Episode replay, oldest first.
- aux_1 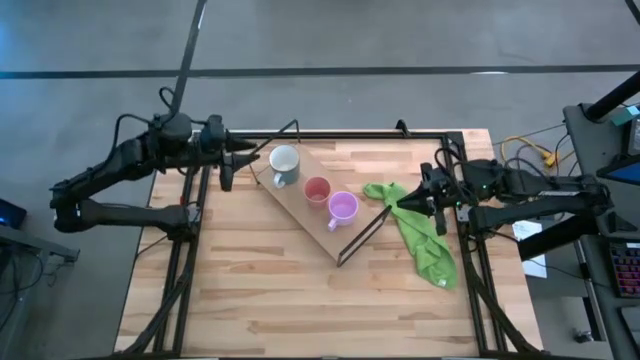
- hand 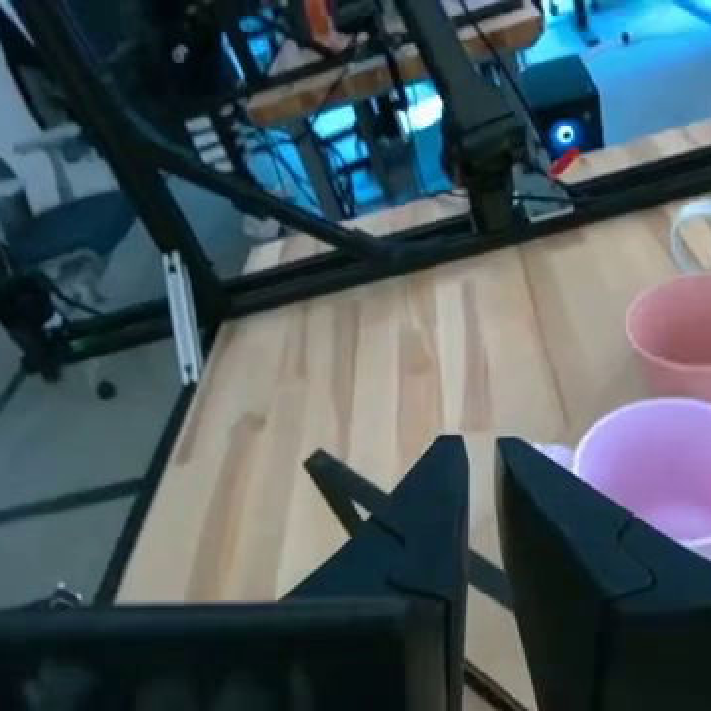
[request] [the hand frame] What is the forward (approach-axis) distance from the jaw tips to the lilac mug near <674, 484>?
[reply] ~8.3 in
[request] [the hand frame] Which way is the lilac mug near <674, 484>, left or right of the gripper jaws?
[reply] Right
